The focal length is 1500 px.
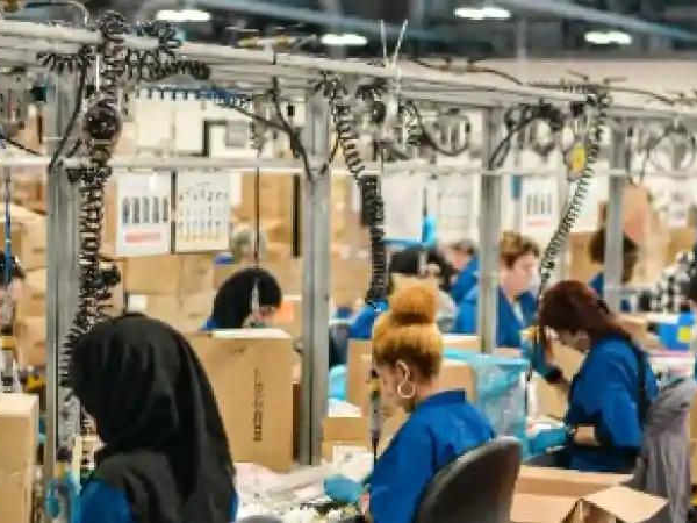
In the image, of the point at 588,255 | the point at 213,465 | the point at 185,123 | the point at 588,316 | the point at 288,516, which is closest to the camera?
the point at 213,465

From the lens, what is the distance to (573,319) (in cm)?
466

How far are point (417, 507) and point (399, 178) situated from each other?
180 centimetres

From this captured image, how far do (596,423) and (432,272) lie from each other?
4051 mm

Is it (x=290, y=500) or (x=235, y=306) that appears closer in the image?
(x=290, y=500)

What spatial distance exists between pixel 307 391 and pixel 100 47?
57.8 inches

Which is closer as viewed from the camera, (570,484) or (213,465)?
(213,465)

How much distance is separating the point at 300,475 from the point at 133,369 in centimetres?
152

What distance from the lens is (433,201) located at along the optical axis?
5691 millimetres

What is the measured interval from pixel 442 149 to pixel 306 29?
111 cm

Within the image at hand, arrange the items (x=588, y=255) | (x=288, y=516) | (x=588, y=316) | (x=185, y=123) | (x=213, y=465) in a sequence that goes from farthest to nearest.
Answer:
(x=185, y=123) → (x=588, y=255) → (x=588, y=316) → (x=288, y=516) → (x=213, y=465)

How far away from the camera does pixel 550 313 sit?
4.73m

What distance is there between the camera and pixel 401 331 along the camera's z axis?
11.5ft

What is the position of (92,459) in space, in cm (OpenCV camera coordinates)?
(-53, 41, 312)

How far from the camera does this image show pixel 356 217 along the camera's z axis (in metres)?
8.76

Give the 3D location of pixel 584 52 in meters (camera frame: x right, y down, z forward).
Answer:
(1.91, -1.68, 12.03)

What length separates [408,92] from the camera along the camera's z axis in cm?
448

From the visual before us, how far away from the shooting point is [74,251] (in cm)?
310

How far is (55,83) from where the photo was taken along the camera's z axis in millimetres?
3149

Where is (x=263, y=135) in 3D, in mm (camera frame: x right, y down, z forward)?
(-255, -377, 4500)

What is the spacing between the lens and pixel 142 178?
145 inches

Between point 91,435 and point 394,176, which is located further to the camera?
point 394,176

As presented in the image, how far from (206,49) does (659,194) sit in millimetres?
8406
